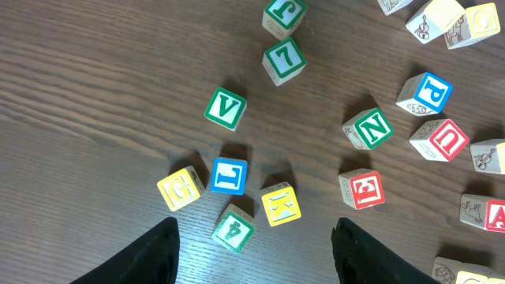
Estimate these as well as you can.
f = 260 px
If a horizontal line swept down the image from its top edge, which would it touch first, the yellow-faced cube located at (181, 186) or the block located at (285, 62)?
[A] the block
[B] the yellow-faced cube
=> A
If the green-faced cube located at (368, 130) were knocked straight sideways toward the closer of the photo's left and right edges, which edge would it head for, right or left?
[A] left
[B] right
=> B
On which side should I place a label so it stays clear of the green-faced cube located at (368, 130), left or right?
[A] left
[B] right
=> A
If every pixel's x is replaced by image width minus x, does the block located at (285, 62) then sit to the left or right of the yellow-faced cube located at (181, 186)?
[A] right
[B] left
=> B
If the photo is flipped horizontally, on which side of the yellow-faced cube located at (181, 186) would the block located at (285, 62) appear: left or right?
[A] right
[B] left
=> B
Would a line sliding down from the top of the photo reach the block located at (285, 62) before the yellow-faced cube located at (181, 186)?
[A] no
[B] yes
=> B
